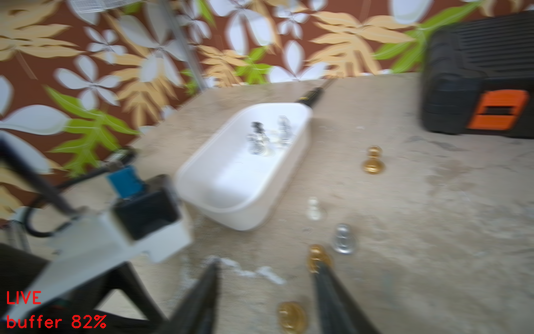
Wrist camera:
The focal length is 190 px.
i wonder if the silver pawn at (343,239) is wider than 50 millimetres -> no
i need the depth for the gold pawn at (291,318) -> Measured from the camera, the gold pawn at (291,318) is 167 millimetres away.
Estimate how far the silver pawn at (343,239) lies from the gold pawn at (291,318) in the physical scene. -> The straight-line distance between the gold pawn at (291,318) and the silver pawn at (343,239) is 90 millimetres.
